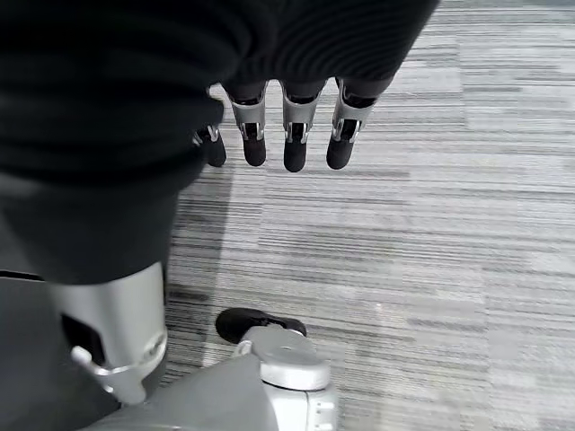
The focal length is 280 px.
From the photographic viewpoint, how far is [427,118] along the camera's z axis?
2.157 ft

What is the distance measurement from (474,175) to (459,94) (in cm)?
20.9

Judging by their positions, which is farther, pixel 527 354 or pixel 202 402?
pixel 527 354

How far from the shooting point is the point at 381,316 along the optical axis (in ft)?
1.807

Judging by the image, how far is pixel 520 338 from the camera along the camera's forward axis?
507 millimetres

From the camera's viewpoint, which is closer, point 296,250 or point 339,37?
point 339,37

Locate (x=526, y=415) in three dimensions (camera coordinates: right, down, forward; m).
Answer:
(0.431, 0.314, 0.474)

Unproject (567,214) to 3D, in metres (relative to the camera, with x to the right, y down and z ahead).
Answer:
(0.581, -0.032, 0.554)

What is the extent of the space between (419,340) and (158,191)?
0.592 metres

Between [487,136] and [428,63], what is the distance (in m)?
0.238

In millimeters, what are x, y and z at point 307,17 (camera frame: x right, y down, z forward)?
(8, -49, 65)

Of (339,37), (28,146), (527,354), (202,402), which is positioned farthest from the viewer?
(527,354)

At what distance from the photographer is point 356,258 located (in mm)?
590

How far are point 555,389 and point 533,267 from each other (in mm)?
212

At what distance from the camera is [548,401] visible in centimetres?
47.4

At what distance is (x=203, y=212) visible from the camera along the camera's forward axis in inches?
26.63

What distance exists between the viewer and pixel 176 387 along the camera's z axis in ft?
0.607

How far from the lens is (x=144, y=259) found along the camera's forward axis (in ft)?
0.229

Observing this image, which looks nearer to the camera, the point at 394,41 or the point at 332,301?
the point at 394,41

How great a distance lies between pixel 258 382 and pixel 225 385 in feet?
0.115

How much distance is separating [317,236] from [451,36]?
0.623 m

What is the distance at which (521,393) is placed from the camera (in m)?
0.484

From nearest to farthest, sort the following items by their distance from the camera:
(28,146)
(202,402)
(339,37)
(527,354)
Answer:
(28,146) → (339,37) → (202,402) → (527,354)
